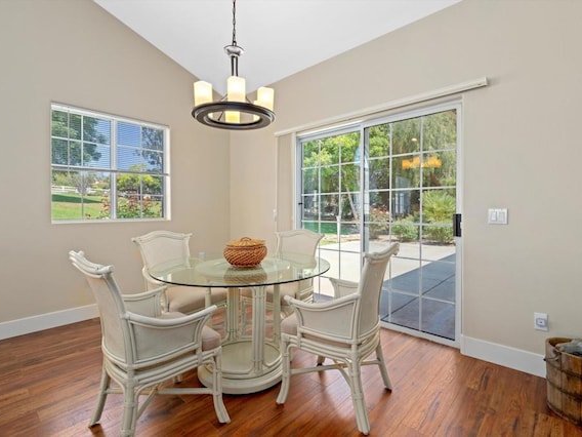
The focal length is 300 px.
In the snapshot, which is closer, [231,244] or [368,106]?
[231,244]

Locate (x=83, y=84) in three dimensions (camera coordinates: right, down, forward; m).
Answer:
(-2.24, -1.44, 3.24)

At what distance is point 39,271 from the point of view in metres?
3.01

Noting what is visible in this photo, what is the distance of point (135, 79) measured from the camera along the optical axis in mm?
3659

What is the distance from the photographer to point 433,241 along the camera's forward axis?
110 inches

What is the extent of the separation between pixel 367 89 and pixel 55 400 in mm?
3597

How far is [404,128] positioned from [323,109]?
1.01m

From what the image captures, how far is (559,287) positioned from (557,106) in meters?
1.27

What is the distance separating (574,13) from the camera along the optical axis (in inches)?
80.9

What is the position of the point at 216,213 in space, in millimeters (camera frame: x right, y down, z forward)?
(-1121, -68, 4547)

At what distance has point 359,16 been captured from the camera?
9.39ft

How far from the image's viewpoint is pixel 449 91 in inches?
100

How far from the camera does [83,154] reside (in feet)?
11.0

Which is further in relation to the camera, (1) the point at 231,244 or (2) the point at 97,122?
(2) the point at 97,122

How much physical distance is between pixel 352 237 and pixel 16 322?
11.4 feet

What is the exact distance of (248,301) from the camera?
281 centimetres

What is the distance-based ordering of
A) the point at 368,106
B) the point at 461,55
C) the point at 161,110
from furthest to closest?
the point at 161,110 → the point at 368,106 → the point at 461,55

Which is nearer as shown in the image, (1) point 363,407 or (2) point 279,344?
(1) point 363,407

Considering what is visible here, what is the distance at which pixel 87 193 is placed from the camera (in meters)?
3.40

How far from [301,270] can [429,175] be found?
1567mm

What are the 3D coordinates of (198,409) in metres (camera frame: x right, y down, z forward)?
(-0.56, 1.16, 1.83)

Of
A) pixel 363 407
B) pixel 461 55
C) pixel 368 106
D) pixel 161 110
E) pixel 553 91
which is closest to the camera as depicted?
pixel 363 407

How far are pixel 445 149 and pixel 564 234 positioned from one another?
107 centimetres
